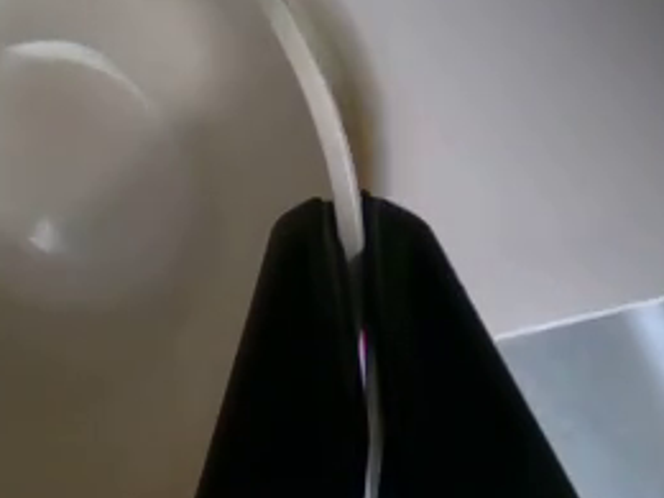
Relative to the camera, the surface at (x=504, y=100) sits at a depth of 23 cm.
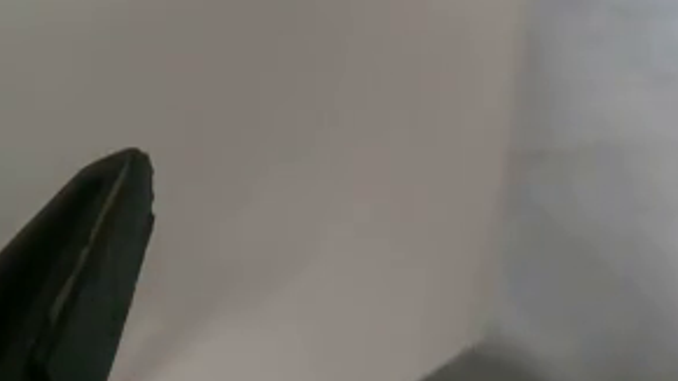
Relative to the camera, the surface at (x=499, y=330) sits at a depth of 70 cm.
